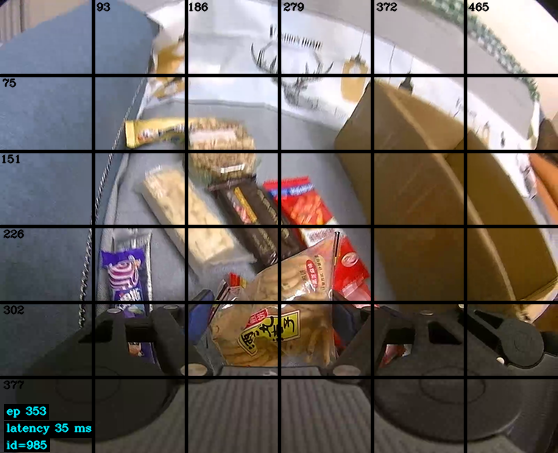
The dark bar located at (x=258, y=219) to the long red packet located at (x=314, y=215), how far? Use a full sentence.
Measured in 3D, the distance from the dark bar located at (x=258, y=219) to the long red packet located at (x=314, y=215) is 6.8 cm.
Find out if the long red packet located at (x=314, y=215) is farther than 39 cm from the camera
no
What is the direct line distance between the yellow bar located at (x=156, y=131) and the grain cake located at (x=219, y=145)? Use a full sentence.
Measured point to point, the yellow bar located at (x=156, y=131) and the grain cake located at (x=219, y=145) are 7.9 cm apart.
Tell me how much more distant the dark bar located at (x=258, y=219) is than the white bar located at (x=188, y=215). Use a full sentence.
Along the depth axis, the dark bar located at (x=258, y=219) lies beyond the white bar located at (x=188, y=215) by 3.3 cm.
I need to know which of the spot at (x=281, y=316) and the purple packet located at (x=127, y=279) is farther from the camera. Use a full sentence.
Seen from the camera, of the spot at (x=281, y=316) and the purple packet located at (x=127, y=279) the further one is the purple packet located at (x=127, y=279).
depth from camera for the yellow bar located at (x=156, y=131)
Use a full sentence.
The yellow bar located at (x=156, y=131) has a depth from the camera of 26.4 cm.
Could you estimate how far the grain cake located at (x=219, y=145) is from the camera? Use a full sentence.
From the lens, the grain cake located at (x=219, y=145) is about 26.9 cm away.
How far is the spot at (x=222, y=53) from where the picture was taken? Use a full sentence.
The z-distance from the camera to the spot at (x=222, y=53) is 40.6 cm.
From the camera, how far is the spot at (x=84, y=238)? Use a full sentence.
The range from the camera to the spot at (x=84, y=238) is 15.3 cm.
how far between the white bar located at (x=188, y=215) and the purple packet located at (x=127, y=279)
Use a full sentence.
The distance of the white bar located at (x=188, y=215) from the purple packet located at (x=127, y=279) is about 7.6 cm.
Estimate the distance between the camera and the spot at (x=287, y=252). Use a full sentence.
From where the picture was taken, the spot at (x=287, y=252) is about 23.6 cm away.
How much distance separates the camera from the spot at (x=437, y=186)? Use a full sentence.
The camera is separated from the spot at (x=437, y=186) by 20.7 cm.
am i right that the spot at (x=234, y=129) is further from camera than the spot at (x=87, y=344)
yes
